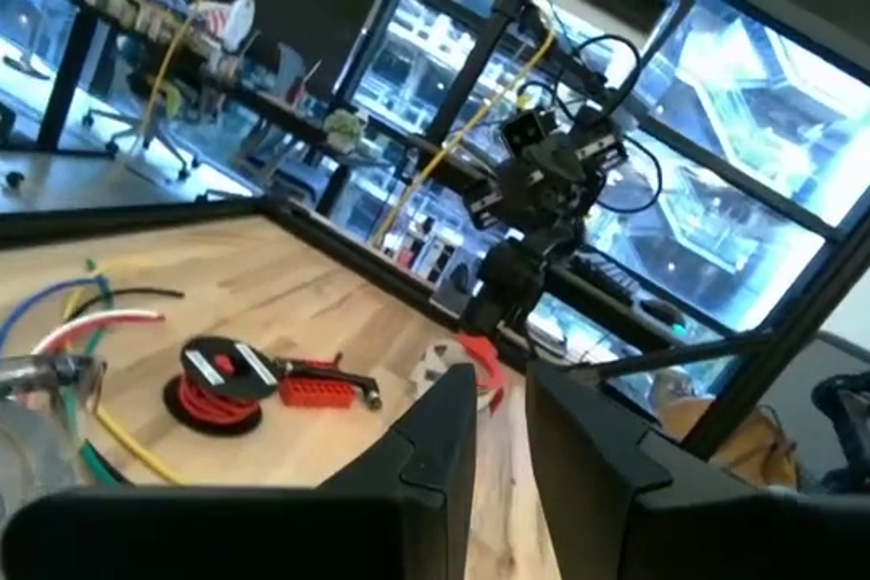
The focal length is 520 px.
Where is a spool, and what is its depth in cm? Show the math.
Pixel: (223, 385)
Edges: (199, 432), (241, 343)
Size in pixels = sqrt((241 - 199)^2 + (432 - 343)^2) = 98 px
Actual size ≈ 6.6 cm
Depth = focal length * actual size / size in pixels = 520 * 6.6 / 98 = 35.0 cm
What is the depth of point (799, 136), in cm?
312.0
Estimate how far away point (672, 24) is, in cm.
302.0
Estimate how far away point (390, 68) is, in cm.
339.4
